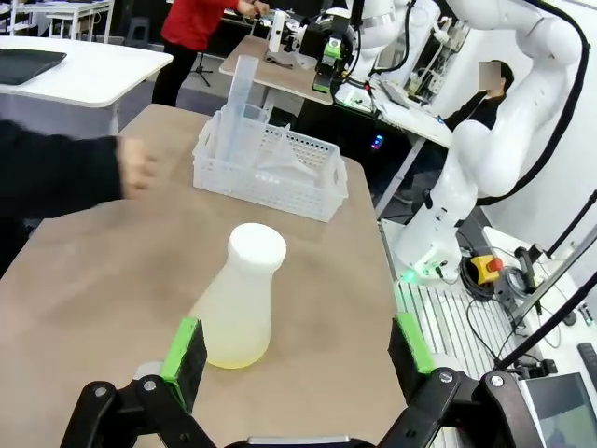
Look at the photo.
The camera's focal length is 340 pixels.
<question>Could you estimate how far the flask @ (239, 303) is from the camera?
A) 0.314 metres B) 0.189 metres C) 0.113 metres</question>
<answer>A)</answer>
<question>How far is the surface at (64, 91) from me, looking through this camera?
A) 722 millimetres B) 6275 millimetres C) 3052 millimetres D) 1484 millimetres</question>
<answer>A)</answer>
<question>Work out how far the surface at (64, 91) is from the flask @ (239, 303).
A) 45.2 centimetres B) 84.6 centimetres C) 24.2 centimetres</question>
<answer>B)</answer>
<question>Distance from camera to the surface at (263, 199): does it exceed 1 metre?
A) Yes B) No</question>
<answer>B)</answer>
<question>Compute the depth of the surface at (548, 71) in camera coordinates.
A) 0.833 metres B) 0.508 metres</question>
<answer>B)</answer>
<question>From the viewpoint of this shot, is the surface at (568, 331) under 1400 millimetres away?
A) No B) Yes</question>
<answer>B)</answer>
